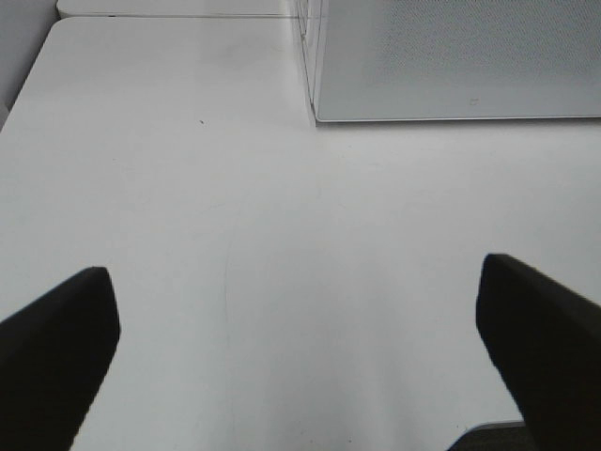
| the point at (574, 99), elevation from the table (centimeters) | 3.9 |
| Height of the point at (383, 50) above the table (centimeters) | 10.5 |
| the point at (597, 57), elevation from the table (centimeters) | 9.4 |
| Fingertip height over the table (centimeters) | 24.7 |
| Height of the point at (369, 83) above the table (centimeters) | 6.5 |
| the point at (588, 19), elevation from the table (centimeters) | 13.6 |
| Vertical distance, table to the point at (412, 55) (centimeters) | 9.7 |
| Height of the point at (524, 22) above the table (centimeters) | 13.2 |
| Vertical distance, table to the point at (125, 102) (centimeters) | 0.0 |
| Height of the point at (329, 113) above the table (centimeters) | 2.7 |
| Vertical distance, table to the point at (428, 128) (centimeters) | 0.0 |
